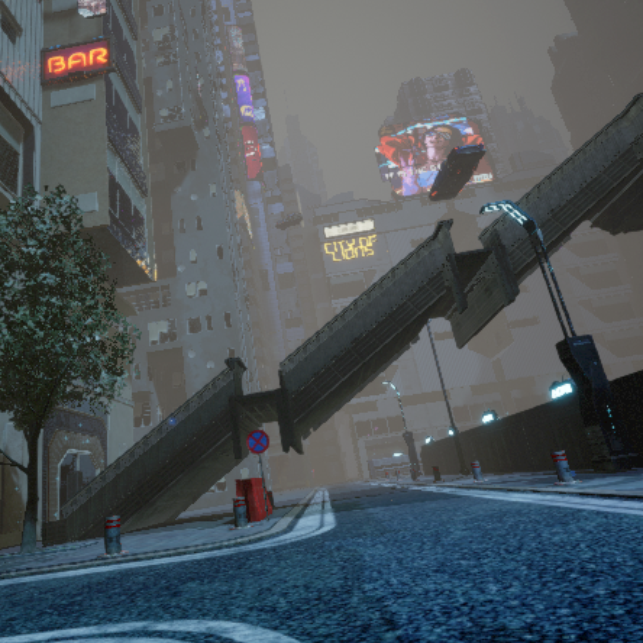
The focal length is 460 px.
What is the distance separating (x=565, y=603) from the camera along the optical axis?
7.48ft

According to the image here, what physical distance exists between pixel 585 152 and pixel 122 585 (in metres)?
16.9

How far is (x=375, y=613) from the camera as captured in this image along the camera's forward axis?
8.02 feet

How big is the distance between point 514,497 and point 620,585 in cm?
593

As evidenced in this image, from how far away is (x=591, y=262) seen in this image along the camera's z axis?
85.8m

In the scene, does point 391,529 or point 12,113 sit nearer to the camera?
point 391,529

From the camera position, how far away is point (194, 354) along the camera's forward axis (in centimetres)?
3481

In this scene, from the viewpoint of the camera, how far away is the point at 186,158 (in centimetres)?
4072

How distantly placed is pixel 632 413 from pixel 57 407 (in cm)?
1881

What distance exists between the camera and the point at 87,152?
20.0m

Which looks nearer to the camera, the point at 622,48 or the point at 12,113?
the point at 12,113

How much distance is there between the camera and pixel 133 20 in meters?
29.6

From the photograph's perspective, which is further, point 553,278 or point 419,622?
point 553,278

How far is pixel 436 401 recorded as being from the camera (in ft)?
255

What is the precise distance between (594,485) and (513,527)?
4.30 meters

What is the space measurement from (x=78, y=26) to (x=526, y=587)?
94.2 feet

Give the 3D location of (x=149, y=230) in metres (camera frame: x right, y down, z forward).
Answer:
(-9.71, -5.02, 25.24)

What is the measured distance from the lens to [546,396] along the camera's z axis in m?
78.4

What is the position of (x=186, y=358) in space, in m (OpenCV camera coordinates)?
(-10.59, 2.92, 34.76)

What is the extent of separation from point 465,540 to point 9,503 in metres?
15.2

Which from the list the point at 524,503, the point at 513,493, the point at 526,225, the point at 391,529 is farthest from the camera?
the point at 526,225

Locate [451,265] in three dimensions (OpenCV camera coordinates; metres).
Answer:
(3.45, -1.49, 13.21)

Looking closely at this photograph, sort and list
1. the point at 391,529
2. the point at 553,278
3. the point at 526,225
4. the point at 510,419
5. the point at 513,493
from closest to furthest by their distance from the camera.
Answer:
1. the point at 391,529
2. the point at 513,493
3. the point at 553,278
4. the point at 526,225
5. the point at 510,419
